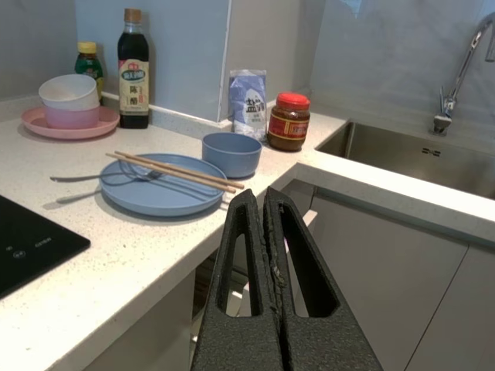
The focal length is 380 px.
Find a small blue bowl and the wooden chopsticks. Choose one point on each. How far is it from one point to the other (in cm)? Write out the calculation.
Small blue bowl: at (231, 153), depth ≈ 67.2 cm
Wooden chopsticks: at (176, 171), depth ≈ 63.5 cm
Offset across the image ≈ 9.9 cm
Depth offset = 67.2 - 63.5 = 3.7 cm
Total distance = √(offset across the image² + depth offset²) = √(9.9² + 3.7²) = 10.6 cm
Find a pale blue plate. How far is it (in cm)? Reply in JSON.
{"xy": [161, 190], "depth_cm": 62.3}
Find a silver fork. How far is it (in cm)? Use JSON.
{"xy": [97, 176], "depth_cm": 58.0}
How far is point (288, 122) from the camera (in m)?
0.823
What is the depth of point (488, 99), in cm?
107.9
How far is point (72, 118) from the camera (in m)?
0.767
